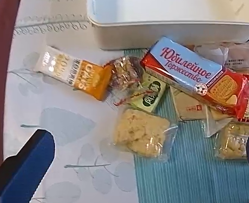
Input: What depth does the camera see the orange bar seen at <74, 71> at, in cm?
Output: Maybe 33.8 cm.
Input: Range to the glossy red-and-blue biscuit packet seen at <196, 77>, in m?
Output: Close to 0.308 m.
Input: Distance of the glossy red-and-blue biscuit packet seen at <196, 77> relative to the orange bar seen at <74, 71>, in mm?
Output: Somewhere around 177 mm.
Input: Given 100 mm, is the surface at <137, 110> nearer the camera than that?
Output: no
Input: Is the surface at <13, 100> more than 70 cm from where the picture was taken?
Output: no
